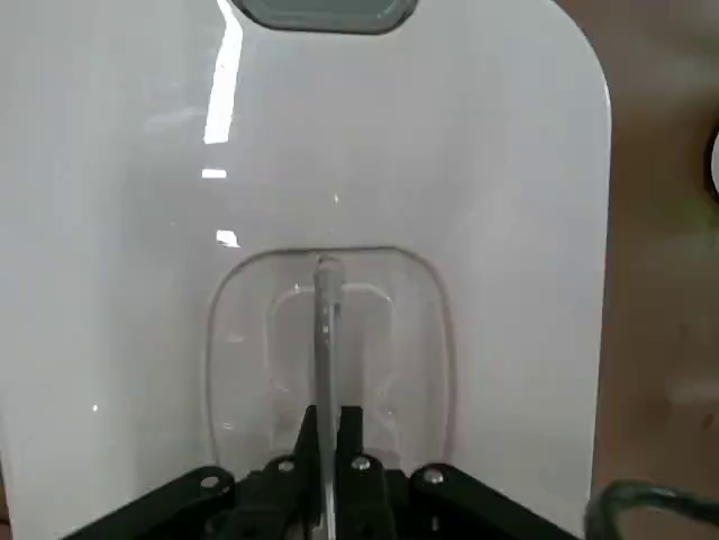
Pixel 155,457 is how far from the camera in m? 0.151 metres
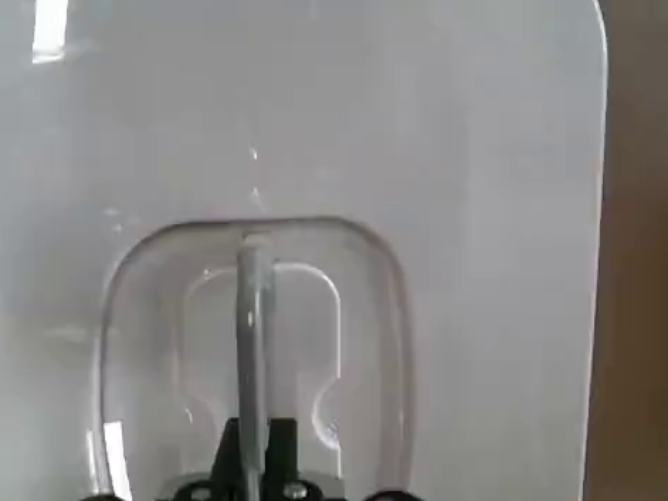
Pixel 543,477 is how far from the camera in m? 0.217 metres
